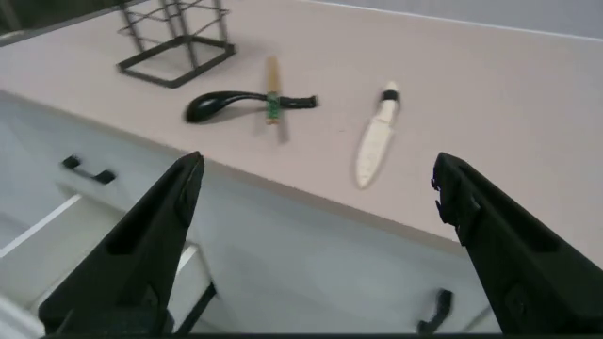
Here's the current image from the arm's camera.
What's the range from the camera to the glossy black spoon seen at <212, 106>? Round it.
around 36 centimeters
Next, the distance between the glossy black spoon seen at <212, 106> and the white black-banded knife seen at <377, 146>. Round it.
around 20 centimeters
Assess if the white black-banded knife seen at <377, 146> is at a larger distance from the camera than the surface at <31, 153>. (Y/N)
N
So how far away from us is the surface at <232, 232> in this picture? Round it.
around 44 centimeters
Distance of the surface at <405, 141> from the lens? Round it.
around 35 centimeters
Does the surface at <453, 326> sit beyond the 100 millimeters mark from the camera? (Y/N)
Y
